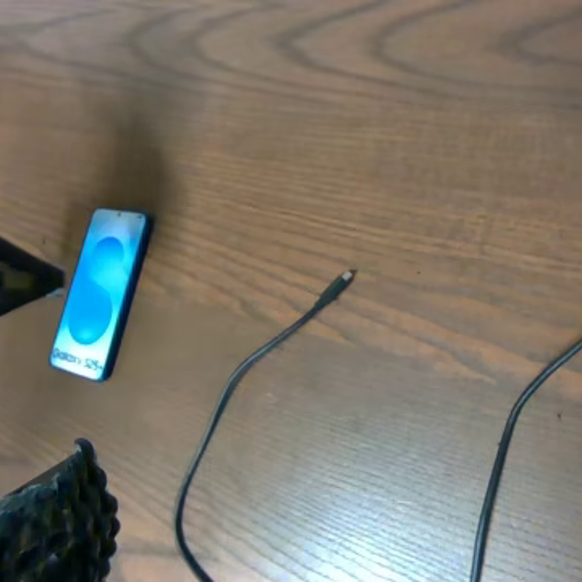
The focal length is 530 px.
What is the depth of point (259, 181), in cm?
44.5
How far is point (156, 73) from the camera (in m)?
0.522
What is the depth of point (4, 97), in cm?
61.3
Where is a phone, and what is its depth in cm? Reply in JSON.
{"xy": [91, 325], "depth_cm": 46.9}
